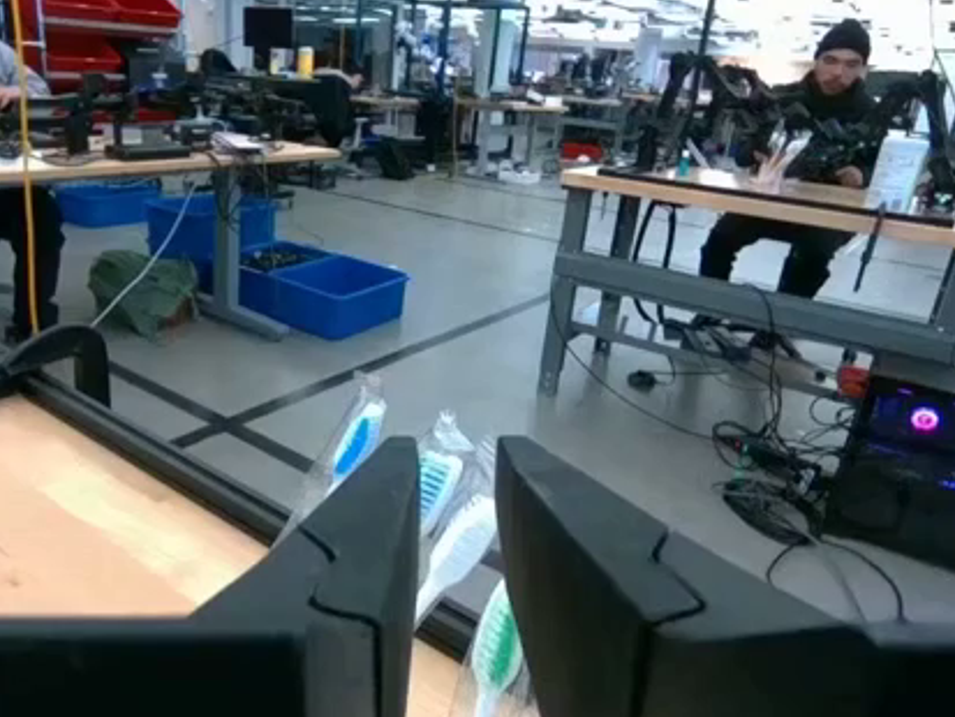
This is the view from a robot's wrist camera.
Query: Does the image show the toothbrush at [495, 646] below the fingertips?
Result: Yes.
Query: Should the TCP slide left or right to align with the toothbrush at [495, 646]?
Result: My answer: right.
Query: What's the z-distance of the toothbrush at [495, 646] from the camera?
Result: 20.4 cm or so.
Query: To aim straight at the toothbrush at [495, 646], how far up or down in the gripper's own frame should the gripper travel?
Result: 9.6 cm down relative to the gripper axis.
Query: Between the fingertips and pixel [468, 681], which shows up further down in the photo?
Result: In the photo, pixel [468, 681] appears further down.
